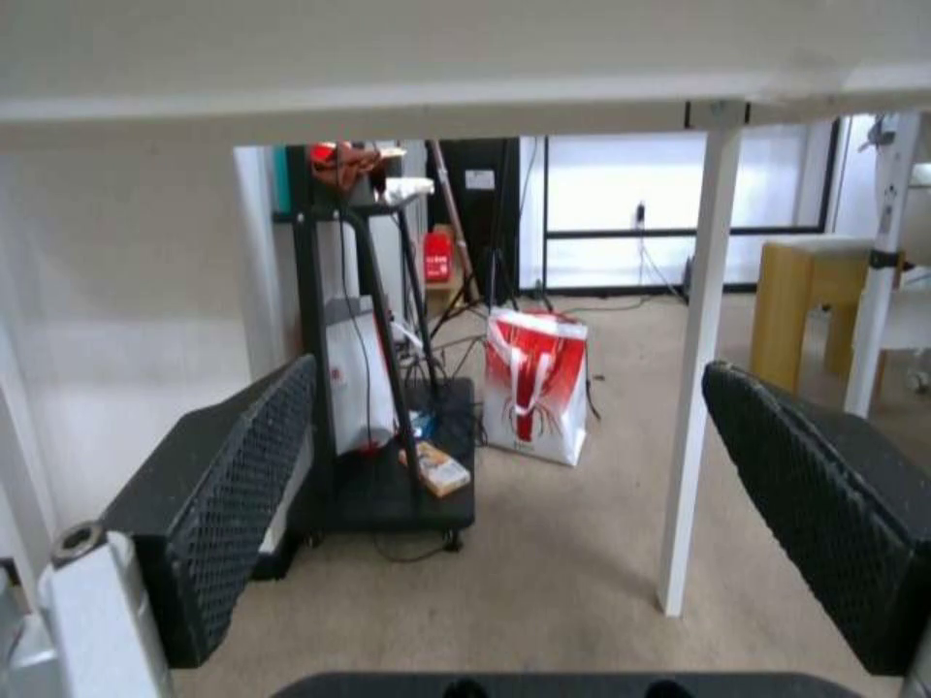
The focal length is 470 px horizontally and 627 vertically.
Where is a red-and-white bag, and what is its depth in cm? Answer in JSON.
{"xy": [534, 350], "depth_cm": 131.9}
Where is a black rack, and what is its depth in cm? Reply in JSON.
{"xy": [354, 492], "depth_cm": 110.6}
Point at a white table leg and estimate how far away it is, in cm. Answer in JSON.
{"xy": [722, 148], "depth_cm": 68.9}
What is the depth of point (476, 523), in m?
1.14
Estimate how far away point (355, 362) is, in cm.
112.7
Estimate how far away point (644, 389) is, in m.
1.78
